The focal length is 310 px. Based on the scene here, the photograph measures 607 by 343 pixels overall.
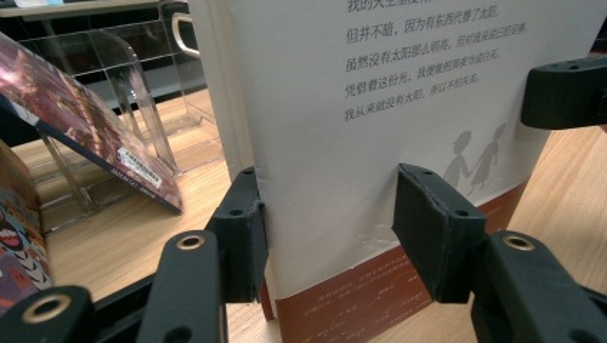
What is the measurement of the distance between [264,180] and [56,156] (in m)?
0.245

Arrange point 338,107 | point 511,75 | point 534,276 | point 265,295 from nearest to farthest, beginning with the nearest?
point 534,276 → point 338,107 → point 511,75 → point 265,295

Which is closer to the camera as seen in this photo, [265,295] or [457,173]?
[457,173]

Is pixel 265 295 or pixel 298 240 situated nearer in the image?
pixel 298 240

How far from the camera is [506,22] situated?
8.4cm

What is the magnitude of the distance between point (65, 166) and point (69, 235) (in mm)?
56

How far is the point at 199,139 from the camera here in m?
0.377

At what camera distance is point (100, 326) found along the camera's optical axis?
0.191ft

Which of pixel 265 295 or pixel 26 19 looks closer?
pixel 265 295

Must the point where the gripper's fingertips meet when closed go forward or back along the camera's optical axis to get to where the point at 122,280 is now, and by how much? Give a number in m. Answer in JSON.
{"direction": "forward", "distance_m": 0.095}

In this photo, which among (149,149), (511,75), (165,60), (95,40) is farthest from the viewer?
(165,60)

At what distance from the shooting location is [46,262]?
8.63 inches

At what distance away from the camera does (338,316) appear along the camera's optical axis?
13.5 cm

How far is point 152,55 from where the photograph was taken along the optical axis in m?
0.364

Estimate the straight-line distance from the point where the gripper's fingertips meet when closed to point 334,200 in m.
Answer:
0.027

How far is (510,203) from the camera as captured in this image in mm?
164

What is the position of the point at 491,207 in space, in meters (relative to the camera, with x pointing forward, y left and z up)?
(0.153, -0.092, -0.018)

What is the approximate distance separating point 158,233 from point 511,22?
0.827ft

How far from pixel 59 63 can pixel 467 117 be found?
0.377 metres

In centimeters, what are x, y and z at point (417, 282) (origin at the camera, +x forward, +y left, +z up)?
(15.5, -5.6, -5.5)

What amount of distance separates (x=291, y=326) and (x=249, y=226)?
0.072 m

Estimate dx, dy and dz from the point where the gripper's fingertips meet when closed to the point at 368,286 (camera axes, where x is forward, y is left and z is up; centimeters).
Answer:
(1.6, -1.7, -4.0)

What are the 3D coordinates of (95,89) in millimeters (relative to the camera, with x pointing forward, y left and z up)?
(1582, 1074, 428)

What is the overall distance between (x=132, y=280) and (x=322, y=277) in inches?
6.56

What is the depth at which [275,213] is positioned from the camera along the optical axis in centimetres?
7.9

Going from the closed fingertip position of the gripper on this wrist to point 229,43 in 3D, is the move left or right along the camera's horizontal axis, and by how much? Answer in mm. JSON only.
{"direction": "left", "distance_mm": 24}

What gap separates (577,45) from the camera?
0.400 feet
